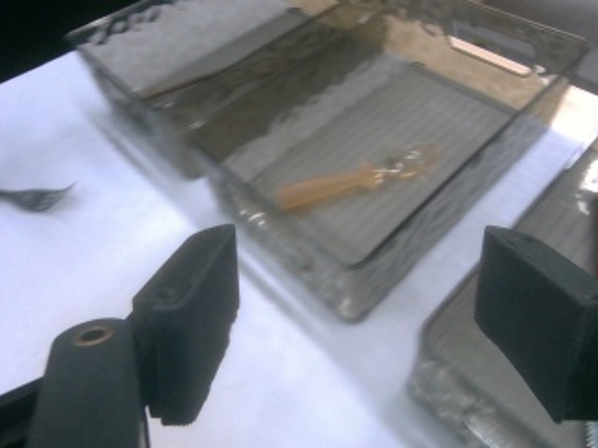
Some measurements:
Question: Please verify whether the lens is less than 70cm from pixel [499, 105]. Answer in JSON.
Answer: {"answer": true}

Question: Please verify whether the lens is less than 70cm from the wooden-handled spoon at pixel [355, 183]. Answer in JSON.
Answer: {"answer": true}

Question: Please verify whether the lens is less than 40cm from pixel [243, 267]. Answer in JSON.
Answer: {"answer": true}

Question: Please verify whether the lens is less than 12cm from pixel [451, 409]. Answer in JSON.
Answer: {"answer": false}

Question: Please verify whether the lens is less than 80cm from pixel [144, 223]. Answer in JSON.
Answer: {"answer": true}

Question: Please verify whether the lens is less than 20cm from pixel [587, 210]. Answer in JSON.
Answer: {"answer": false}

